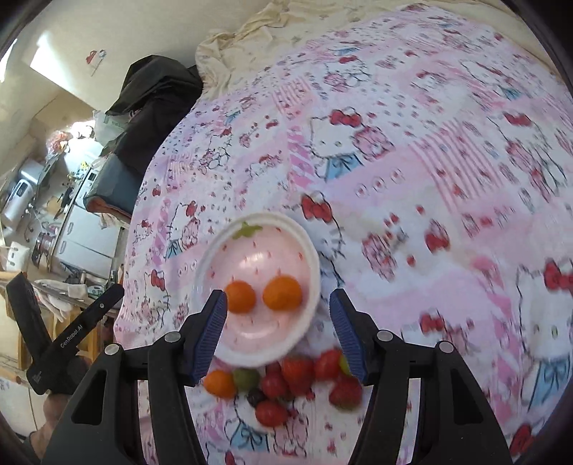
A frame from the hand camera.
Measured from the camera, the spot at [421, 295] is 6.4 inches away.
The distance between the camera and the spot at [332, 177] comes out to 10.2 inches.
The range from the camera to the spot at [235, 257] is 12.6 inches.
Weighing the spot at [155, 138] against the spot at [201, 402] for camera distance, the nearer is the spot at [201, 402].
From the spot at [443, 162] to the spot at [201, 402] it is 17.1 inches.
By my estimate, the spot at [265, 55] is 26.3 inches from the camera.
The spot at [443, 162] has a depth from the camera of 6.9 inches.
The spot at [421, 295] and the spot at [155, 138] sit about 37.4 inches from each other.
